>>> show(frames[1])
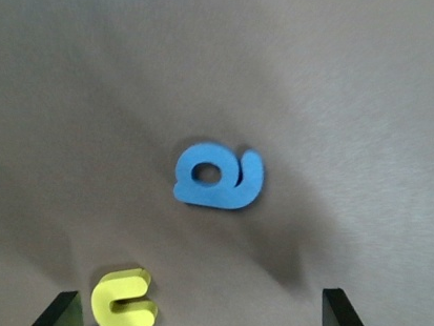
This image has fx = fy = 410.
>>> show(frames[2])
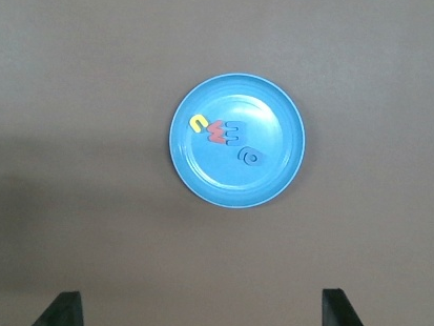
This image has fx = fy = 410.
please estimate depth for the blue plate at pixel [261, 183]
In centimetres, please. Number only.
61.1
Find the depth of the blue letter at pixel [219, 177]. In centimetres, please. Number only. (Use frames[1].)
16.1
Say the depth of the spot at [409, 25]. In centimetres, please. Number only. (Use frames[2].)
57.0
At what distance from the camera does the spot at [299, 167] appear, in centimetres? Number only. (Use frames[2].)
61.5
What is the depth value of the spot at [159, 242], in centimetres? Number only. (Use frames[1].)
16.9
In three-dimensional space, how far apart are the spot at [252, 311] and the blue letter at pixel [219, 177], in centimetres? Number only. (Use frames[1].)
6.0
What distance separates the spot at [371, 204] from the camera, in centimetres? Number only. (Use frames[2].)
61.3
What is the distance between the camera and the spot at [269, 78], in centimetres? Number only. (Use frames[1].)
15.4
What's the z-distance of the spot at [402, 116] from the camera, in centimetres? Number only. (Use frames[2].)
59.0
